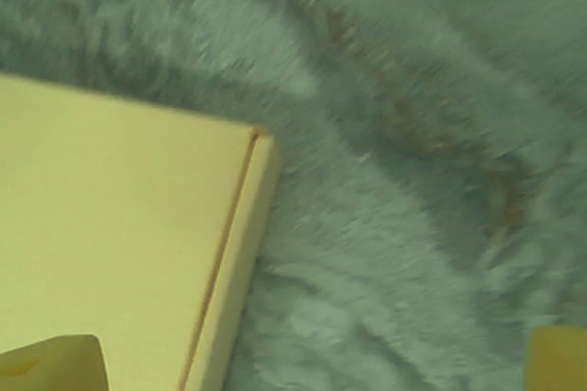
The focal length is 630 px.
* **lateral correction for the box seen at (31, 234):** left
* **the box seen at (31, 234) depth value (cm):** 21.2
